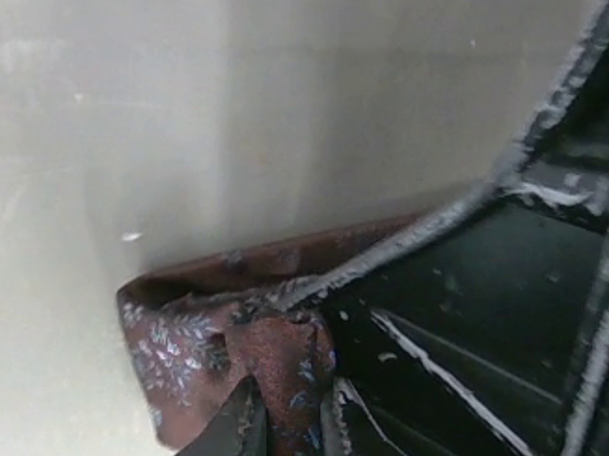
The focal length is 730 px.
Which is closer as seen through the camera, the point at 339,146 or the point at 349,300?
the point at 349,300

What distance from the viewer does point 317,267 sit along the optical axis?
174 mm

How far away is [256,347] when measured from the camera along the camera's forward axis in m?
0.127

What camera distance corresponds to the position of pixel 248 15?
0.522ft

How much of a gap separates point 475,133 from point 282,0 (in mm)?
55

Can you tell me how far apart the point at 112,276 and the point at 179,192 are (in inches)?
1.02

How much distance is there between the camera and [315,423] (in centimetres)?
12.2

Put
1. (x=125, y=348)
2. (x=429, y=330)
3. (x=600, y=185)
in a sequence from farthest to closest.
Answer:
(x=125, y=348) → (x=429, y=330) → (x=600, y=185)

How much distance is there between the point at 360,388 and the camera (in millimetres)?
143

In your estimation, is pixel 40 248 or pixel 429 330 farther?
pixel 40 248

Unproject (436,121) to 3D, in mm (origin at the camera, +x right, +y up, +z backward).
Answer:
(31, 24, -174)

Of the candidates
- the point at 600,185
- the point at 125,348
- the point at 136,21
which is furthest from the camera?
the point at 125,348

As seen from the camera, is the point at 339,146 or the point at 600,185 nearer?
the point at 600,185

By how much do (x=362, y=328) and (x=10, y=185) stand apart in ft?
0.275

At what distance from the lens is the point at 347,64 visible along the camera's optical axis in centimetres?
16.6

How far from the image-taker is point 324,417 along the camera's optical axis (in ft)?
0.390

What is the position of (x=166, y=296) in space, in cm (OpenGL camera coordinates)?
(-3.2, -1.6, -17.0)

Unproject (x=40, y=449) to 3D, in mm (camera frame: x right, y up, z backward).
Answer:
(-69, -57, -182)

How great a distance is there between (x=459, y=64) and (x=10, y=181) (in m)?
0.104

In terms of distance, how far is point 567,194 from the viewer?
96mm

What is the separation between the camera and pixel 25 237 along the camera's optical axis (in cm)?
16.4
